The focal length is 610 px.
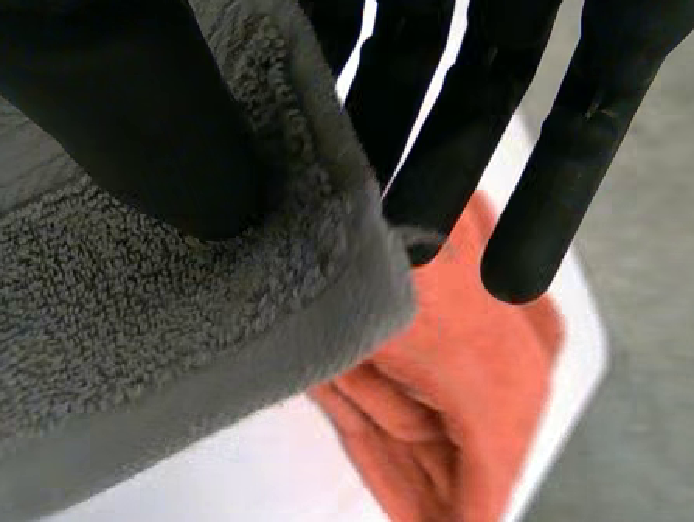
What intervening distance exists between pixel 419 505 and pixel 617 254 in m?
0.432

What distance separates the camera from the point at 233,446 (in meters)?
0.316

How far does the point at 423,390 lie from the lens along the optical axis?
1.062 feet

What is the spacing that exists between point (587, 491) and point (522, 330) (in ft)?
1.575

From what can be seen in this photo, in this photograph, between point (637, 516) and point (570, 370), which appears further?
point (637, 516)

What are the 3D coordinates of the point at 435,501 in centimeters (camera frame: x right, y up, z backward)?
(5.5, -15.0, -37.7)

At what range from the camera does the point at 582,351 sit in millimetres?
669

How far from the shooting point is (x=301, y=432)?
1.147 feet

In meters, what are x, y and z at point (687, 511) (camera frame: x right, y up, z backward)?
(0.416, -0.307, -0.741)

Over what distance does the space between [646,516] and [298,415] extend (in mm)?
637

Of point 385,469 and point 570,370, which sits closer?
point 385,469

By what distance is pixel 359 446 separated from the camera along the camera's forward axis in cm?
36.4

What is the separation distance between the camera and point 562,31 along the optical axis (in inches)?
25.36

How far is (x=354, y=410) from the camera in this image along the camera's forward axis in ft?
1.168

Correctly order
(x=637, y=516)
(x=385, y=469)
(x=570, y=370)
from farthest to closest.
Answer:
(x=637, y=516), (x=570, y=370), (x=385, y=469)

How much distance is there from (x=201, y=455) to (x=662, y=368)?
59.2 centimetres

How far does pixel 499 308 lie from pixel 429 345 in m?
0.115

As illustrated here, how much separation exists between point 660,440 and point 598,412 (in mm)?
75

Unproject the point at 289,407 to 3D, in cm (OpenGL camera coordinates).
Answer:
(-3.3, -8.4, -34.8)

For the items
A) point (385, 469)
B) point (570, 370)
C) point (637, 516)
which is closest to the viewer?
point (385, 469)

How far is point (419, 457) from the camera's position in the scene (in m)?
0.366

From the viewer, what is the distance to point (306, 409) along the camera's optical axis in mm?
356
